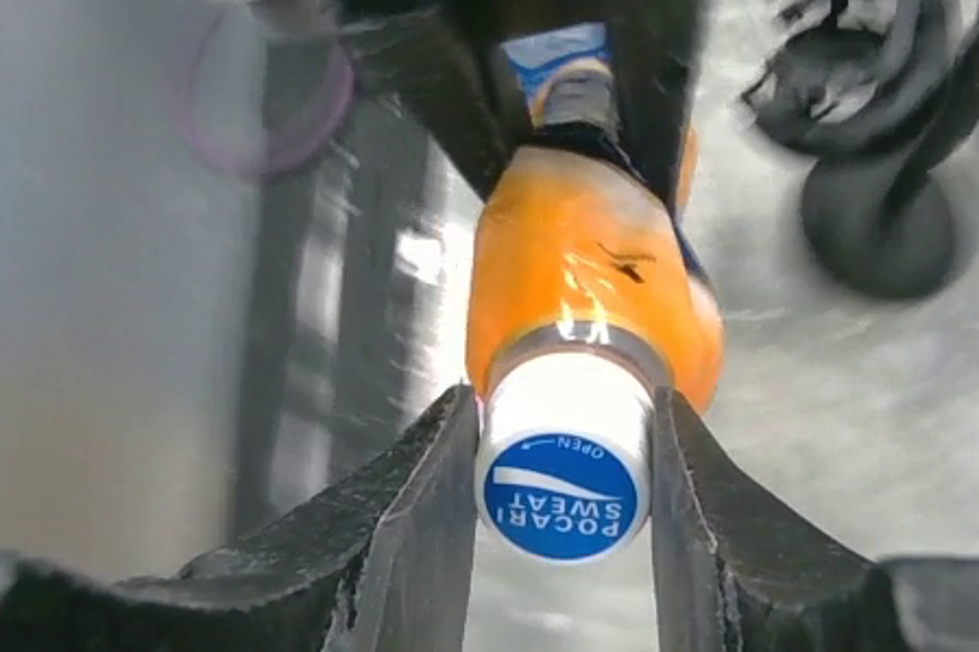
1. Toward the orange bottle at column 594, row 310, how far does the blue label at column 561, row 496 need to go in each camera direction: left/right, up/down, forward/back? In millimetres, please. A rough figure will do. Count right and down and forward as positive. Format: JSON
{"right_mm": 5, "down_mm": -29, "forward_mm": 20}
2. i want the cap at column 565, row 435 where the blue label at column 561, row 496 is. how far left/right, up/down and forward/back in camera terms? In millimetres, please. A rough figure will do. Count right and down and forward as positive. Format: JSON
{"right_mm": -1, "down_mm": 10, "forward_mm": 4}
